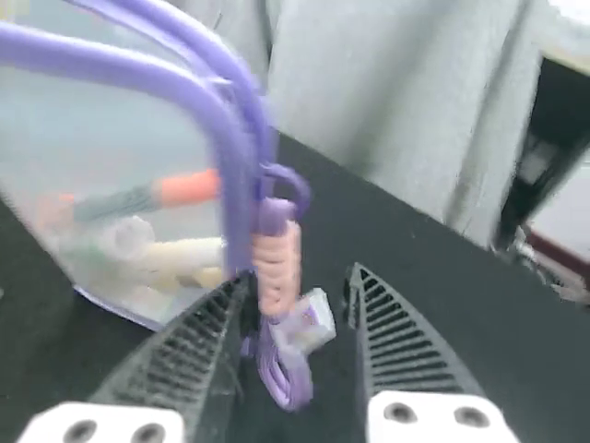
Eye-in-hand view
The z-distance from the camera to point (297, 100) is 57.5 centimetres.
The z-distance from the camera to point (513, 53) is 49.9 centimetres.
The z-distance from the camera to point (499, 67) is 50.9 centimetres.
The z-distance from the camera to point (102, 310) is 27.1 centimetres.
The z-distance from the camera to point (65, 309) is 26.7 centimetres.
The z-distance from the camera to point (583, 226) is 132.7 centimetres.
